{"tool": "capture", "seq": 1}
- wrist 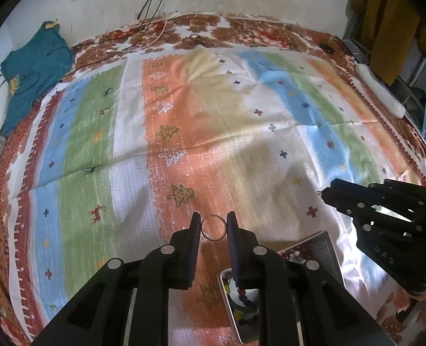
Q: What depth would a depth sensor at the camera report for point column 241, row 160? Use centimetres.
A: 28.7
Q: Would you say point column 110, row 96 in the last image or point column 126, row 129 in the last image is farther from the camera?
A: point column 110, row 96 in the last image
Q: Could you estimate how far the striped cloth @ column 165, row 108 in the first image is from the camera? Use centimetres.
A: 33.2
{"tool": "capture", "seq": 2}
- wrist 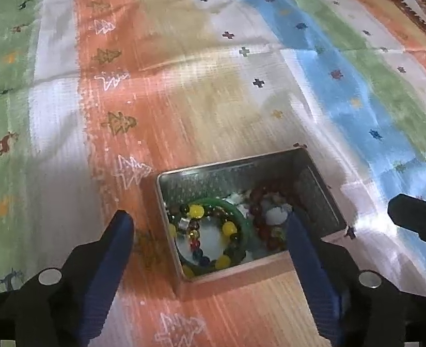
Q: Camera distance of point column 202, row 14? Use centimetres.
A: 48.1
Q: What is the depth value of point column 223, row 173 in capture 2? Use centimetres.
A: 27.6
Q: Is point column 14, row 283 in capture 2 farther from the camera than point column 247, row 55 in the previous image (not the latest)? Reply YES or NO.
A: NO.
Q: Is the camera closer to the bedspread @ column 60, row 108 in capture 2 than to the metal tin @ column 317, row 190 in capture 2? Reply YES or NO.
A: NO.
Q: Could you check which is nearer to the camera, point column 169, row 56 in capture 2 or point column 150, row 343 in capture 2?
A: point column 150, row 343 in capture 2
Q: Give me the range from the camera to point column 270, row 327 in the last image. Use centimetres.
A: 24.6
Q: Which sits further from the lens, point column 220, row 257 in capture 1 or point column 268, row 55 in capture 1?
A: point column 268, row 55 in capture 1
